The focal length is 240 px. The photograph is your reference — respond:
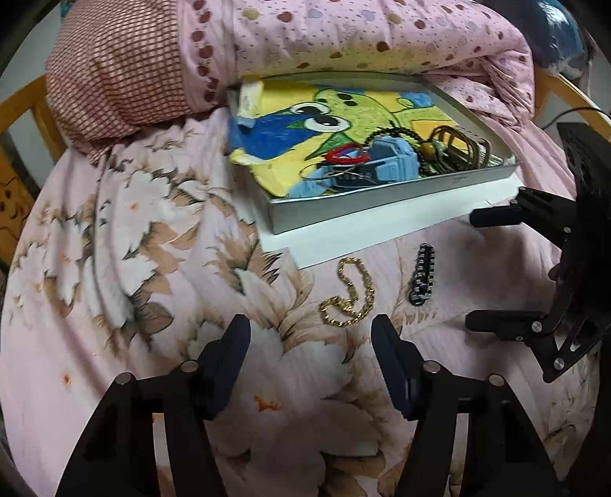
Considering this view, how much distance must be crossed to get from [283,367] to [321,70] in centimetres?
36.7

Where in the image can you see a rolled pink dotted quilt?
[366,37]

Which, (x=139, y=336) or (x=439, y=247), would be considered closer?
(x=139, y=336)

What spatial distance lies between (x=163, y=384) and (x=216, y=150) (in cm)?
23.2

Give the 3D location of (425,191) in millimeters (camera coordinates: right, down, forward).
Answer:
(109, -52, 195)

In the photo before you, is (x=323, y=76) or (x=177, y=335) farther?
(x=323, y=76)

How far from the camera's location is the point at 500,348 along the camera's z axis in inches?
4.76

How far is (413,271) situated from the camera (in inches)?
6.29

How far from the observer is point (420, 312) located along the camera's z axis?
0.466ft

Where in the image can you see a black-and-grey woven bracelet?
[423, 276]

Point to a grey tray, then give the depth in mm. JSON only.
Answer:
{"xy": [384, 195], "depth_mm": 178}

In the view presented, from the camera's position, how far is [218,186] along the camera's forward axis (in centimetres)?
18.1

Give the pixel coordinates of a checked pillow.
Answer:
(112,64)

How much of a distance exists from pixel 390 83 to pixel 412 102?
5.1 centimetres

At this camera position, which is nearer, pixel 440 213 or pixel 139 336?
pixel 139 336

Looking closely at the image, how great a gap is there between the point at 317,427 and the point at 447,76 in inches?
22.00

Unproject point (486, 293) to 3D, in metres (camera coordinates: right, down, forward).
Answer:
(0.141, 0.034, 0.147)

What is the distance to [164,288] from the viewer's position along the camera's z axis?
14.4 centimetres

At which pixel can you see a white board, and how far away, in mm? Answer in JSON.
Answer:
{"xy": [378, 236], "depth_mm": 176}

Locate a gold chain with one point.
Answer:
[348, 295]

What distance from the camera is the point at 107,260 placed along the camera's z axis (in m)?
0.144

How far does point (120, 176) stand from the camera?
0.214 metres

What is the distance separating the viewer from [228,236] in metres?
0.164
